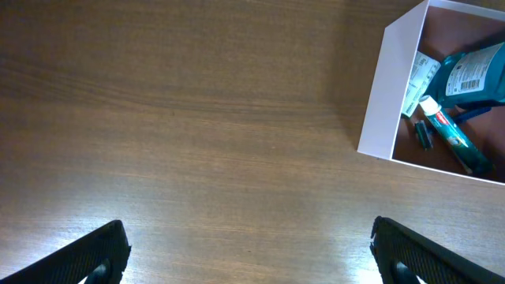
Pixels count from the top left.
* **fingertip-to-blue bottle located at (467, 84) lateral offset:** Right: 26 cm.
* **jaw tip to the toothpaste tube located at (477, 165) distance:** 42 cm.
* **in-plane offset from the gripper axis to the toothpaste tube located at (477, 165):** Right: 32 cm, then down: 12 cm.
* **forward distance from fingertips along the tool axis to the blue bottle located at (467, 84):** 24 cm.
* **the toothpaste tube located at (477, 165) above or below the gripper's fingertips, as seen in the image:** Above.
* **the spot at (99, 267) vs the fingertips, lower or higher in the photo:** Lower.
